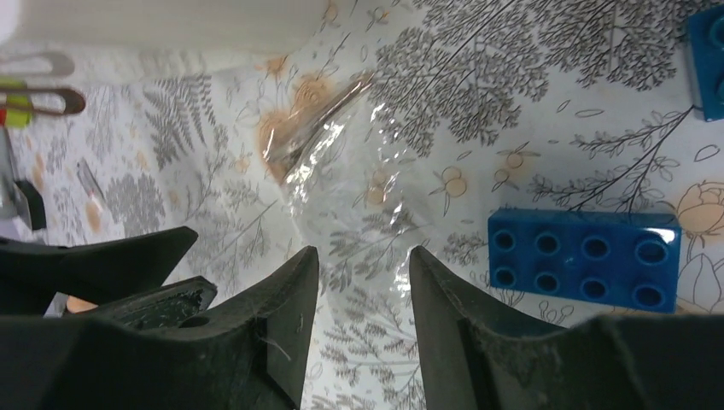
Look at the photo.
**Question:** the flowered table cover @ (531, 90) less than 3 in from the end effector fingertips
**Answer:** no

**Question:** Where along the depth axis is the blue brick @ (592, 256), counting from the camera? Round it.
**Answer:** approx. 5 in

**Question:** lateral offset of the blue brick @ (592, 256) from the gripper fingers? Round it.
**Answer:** 3 in to the right

